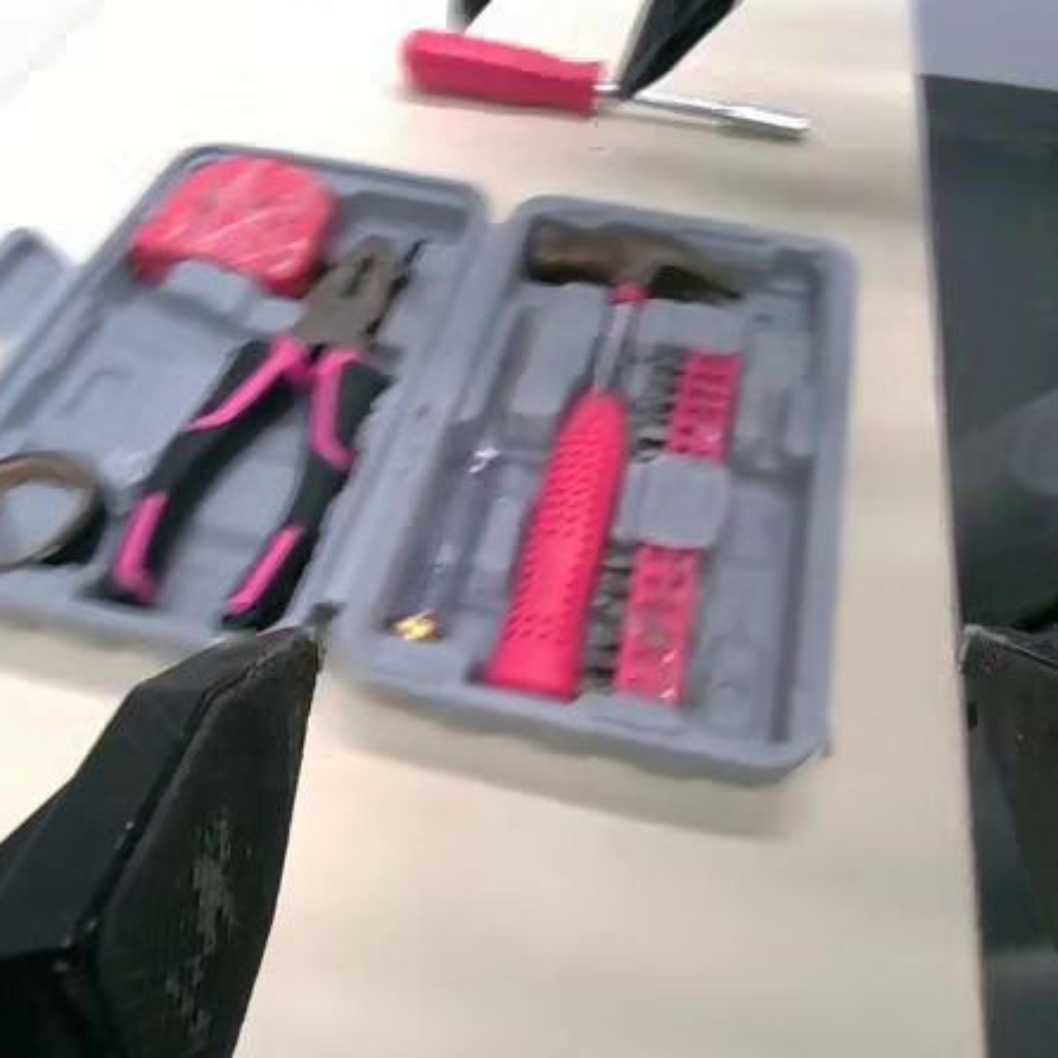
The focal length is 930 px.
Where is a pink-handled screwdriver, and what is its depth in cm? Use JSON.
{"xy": [492, 65], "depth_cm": 38.3}
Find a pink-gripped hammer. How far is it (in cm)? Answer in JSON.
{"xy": [561, 530], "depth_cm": 24.3}
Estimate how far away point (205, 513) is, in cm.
25.6
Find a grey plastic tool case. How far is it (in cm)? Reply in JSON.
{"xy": [107, 390], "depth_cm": 28.3}
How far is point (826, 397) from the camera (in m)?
0.27
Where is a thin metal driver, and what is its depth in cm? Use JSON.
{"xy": [447, 561], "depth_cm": 24.3}
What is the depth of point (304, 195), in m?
0.32
